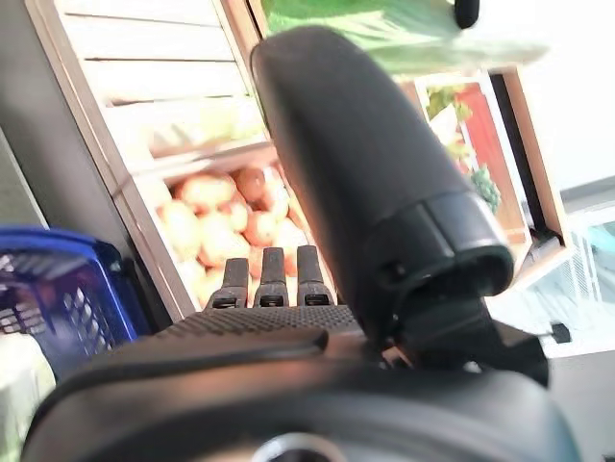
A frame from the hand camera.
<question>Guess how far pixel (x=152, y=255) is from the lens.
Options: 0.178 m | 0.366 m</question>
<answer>0.366 m</answer>
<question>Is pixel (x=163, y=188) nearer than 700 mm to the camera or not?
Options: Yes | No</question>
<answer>Yes</answer>
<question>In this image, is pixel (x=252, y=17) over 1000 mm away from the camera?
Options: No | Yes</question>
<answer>No</answer>
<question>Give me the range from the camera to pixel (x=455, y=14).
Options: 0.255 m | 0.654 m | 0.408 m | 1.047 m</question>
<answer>0.255 m</answer>
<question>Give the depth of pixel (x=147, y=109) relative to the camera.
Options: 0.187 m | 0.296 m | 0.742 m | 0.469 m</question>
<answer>0.469 m</answer>
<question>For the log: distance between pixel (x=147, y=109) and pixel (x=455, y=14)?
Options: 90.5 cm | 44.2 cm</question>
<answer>44.2 cm</answer>
